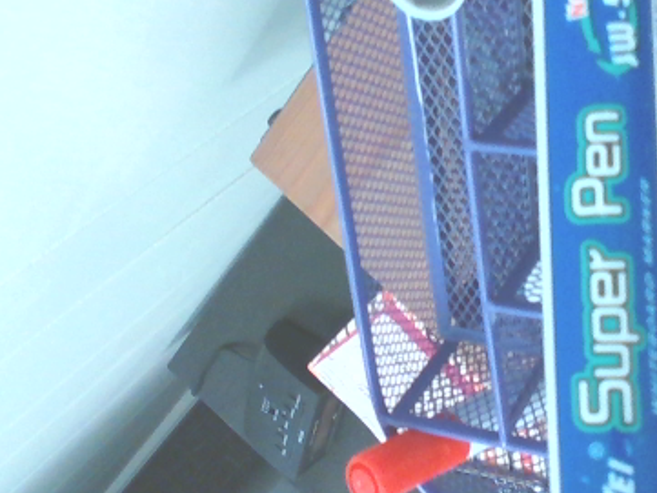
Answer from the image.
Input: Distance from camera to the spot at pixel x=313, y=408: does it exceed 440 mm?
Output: yes
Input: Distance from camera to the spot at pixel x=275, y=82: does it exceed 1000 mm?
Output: no
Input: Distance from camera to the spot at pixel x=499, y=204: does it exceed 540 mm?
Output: no
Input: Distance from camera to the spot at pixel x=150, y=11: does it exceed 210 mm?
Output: yes
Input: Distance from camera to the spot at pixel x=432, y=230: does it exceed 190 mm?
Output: yes
